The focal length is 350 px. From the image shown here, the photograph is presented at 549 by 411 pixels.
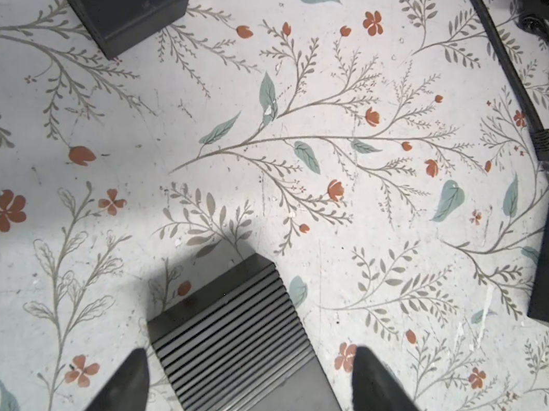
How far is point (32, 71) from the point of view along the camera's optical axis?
6.15 inches

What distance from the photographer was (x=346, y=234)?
22.3 centimetres

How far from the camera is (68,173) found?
0.163 metres

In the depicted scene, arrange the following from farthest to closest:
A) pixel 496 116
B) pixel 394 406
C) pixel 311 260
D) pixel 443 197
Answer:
pixel 496 116 → pixel 443 197 → pixel 311 260 → pixel 394 406

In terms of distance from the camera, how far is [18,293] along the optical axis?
0.157 m

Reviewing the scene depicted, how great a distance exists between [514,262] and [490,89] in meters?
0.122

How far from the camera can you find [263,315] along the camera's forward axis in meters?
0.174

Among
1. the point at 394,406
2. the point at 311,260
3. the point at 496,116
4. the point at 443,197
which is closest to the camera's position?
the point at 394,406

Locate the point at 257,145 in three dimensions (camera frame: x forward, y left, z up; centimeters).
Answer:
(20.0, 1.0, 3.4)

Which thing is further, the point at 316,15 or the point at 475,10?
the point at 475,10

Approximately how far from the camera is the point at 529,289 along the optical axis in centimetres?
28.2

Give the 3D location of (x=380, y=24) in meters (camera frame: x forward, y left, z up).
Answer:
(0.233, -0.072, 0.116)

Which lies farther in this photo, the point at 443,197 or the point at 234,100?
the point at 443,197

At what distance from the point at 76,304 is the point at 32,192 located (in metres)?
0.055

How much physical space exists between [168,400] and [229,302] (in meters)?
0.062

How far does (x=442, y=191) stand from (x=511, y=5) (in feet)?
0.531

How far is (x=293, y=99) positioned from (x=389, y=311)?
13.9cm

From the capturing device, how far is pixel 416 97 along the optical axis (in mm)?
244

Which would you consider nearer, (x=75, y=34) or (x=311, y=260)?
(x=75, y=34)

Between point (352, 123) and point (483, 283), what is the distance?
14.4 cm

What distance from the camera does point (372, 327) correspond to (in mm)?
230

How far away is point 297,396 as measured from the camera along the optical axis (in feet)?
0.597

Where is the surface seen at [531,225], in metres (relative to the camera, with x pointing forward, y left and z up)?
(0.284, -0.194, -0.012)
